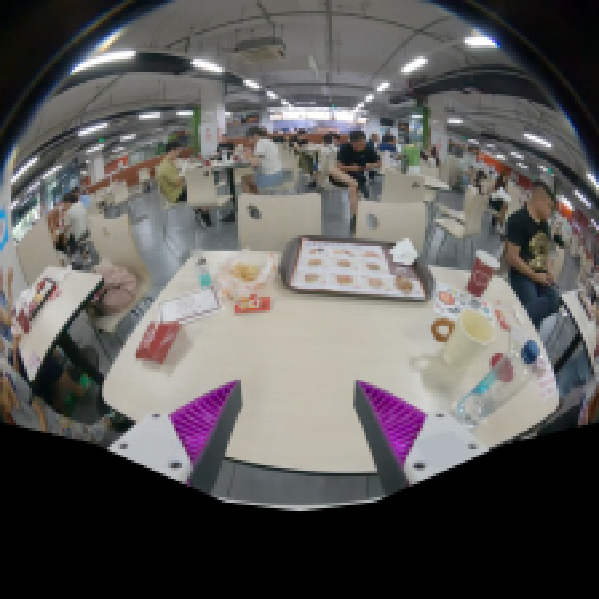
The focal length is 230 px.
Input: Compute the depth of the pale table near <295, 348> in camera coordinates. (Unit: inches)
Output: 18.1 inches
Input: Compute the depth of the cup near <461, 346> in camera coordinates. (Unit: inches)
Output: 14.3 inches
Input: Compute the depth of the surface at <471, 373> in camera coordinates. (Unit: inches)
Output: 15.2 inches
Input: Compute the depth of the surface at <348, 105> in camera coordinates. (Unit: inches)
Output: 196.5 inches
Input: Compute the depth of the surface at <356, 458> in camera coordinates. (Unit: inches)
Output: 11.4 inches
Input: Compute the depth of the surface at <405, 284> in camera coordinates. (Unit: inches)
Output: 23.8 inches
